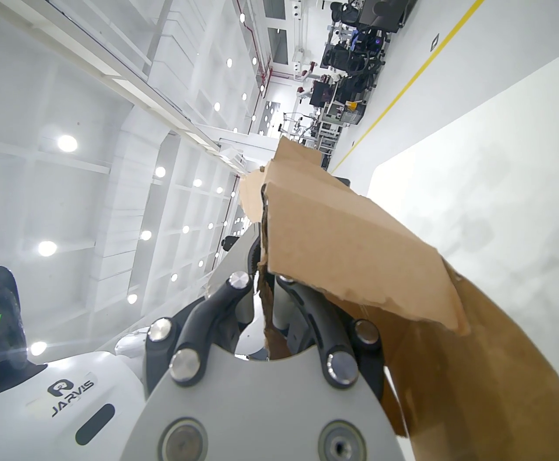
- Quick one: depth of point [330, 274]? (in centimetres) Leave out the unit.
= 8
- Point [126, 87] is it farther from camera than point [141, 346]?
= yes
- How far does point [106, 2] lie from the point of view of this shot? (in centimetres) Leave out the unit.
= 249
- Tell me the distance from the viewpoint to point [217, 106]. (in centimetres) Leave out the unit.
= 496
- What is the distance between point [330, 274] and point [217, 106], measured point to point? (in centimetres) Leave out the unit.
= 603
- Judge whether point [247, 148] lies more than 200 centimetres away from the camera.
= yes
